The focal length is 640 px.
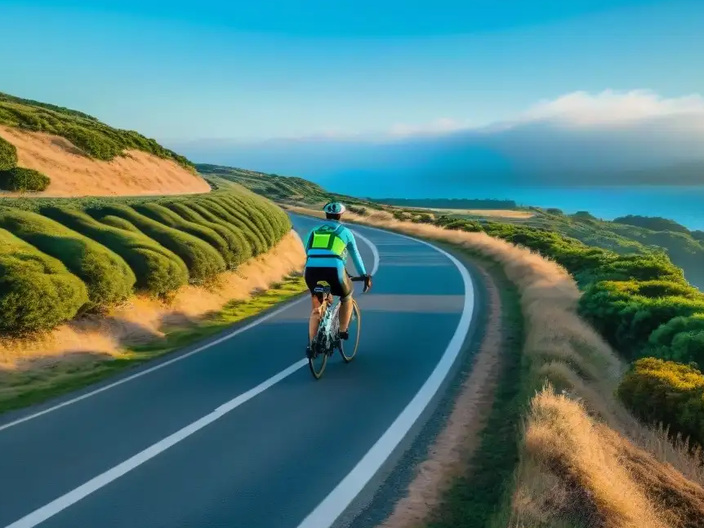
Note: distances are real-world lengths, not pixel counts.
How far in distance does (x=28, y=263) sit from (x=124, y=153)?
92.5ft

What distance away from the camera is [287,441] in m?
6.72

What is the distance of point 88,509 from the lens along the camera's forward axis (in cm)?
519

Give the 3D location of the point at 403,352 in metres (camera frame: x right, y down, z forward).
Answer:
(0.88, 1.50, 10.94)

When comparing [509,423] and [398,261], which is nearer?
[509,423]

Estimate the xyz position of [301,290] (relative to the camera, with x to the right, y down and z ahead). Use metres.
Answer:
(-1.50, 0.78, 19.38)

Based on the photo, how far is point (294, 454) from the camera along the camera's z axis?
6.39 metres

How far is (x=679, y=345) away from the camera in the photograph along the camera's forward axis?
10.5 m

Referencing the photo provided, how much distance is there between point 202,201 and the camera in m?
22.6

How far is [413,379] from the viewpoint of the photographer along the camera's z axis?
9204 mm

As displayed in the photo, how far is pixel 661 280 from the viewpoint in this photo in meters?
16.2

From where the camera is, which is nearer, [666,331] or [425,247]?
[666,331]

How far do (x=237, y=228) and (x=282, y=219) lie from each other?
885cm

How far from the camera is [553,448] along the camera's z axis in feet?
19.2

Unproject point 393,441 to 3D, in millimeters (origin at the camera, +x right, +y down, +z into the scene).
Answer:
(433, 1861, 6743)

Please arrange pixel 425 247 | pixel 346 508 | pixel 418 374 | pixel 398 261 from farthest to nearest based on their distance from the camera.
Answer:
pixel 425 247, pixel 398 261, pixel 418 374, pixel 346 508

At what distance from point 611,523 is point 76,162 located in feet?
107

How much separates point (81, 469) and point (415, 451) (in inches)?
125

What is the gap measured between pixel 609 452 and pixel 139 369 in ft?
23.0

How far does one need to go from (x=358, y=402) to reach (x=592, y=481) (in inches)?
136

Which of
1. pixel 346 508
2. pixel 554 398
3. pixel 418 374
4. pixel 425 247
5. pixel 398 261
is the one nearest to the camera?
pixel 346 508

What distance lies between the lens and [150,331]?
12768mm

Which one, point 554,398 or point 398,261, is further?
point 398,261
